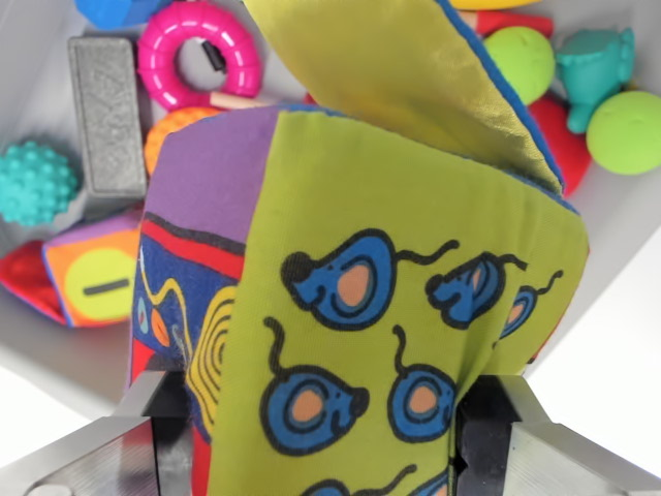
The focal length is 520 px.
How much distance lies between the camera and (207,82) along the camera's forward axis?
444 mm

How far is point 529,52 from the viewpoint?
384 millimetres

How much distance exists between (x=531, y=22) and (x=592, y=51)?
0.05m

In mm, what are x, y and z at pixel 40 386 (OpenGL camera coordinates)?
(-230, -106, -407)

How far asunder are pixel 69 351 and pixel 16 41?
242 millimetres

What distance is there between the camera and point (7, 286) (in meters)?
0.43

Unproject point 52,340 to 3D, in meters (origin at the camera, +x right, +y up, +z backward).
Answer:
(-0.232, -0.073, -0.426)

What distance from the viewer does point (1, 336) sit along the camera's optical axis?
40.8 cm

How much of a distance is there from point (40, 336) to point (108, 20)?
0.25 metres

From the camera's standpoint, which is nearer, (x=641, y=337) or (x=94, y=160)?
(x=94, y=160)

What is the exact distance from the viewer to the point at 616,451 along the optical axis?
1.782ft

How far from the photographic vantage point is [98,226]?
41.7cm

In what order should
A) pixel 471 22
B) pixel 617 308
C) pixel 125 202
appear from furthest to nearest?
1. pixel 617 308
2. pixel 125 202
3. pixel 471 22

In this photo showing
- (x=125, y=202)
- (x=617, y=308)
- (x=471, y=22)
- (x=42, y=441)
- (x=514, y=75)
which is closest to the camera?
(x=514, y=75)

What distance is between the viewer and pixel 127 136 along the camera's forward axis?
43.4 centimetres

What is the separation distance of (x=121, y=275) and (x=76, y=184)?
0.11 metres

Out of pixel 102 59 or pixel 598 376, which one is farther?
pixel 598 376

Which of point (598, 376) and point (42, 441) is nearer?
point (598, 376)

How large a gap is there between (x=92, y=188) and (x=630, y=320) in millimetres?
500

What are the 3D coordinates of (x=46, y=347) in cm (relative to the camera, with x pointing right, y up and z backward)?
(-23.2, -7.8, -42.0)

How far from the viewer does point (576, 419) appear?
53.2 cm

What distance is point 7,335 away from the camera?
1.348 feet

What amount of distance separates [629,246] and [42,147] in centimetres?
48.9
